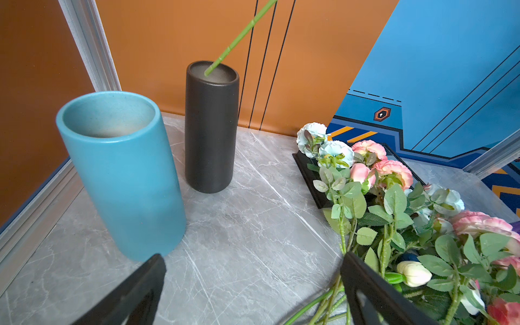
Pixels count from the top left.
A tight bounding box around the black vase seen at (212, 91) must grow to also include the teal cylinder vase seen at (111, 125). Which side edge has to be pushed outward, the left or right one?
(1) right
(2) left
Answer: (2)
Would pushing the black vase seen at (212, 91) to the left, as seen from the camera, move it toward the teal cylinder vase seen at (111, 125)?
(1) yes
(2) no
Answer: (1)
